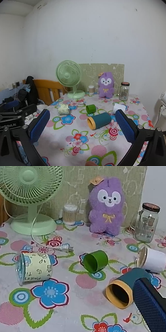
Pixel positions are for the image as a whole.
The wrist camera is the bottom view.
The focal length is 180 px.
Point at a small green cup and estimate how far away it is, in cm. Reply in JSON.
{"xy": [95, 260], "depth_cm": 47.4}
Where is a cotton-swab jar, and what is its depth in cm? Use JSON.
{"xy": [70, 214], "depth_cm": 71.2}
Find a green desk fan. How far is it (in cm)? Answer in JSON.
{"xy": [29, 184], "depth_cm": 50.7}
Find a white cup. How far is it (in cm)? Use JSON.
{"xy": [151, 258], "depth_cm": 43.2}
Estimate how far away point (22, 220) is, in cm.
67.4
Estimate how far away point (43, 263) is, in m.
0.385
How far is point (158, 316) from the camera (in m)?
0.072
